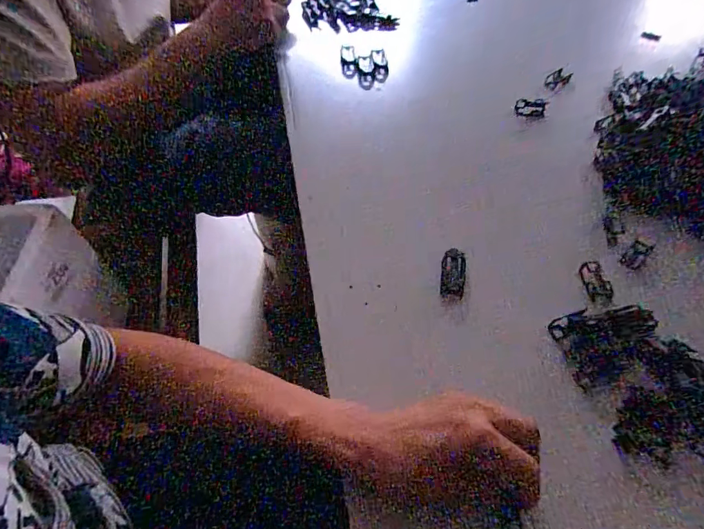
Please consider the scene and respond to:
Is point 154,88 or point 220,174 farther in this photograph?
point 220,174

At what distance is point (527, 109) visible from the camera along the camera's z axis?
0.586 metres

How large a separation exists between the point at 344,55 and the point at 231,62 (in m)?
0.172

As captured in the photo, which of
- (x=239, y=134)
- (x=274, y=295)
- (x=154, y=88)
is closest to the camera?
(x=154, y=88)

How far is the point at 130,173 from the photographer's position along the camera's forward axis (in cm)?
67.3

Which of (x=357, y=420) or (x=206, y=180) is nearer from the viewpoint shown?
(x=357, y=420)

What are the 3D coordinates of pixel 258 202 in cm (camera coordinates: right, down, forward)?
(-16.7, -11.1, 77.2)

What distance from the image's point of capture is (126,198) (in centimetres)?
69.0

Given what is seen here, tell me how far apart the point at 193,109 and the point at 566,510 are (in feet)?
2.178

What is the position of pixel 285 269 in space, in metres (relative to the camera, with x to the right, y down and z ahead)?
(-0.160, 0.012, 1.033)

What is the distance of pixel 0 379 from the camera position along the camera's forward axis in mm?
232

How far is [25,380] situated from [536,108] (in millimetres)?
615

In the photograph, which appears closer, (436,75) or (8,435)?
(8,435)

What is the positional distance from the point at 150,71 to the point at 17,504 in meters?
0.556

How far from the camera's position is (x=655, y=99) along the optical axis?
0.575 metres

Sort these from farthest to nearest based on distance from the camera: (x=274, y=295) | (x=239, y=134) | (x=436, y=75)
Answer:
(x=436, y=75) > (x=274, y=295) > (x=239, y=134)

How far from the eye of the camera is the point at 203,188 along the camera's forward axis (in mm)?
727

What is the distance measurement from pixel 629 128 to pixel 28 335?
64.6 centimetres

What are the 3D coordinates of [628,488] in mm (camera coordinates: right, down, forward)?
(209, 168, 324)

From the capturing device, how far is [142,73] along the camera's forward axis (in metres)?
0.590

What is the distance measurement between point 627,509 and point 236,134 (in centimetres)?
66.3

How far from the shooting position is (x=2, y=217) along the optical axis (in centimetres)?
54.1

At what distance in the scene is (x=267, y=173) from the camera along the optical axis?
2.505ft
